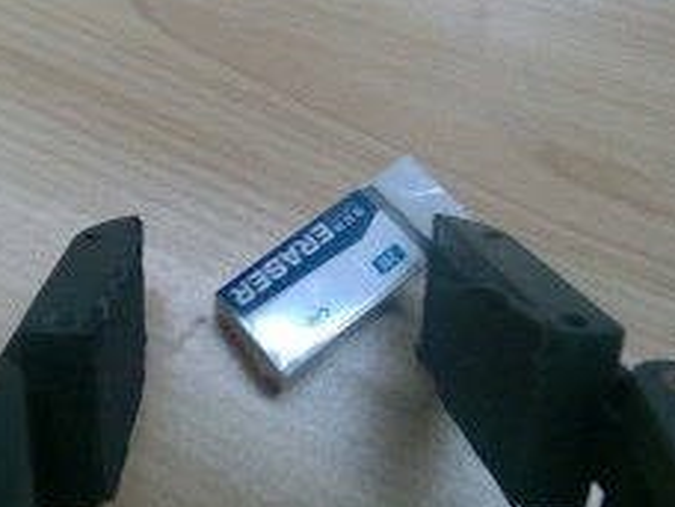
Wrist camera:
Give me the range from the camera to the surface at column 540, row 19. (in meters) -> About 0.147m.
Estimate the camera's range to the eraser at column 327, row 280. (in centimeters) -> 10.5cm.
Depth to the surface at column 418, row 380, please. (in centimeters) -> Roughly 11.2cm.
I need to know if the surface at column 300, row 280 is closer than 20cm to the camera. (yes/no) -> Yes
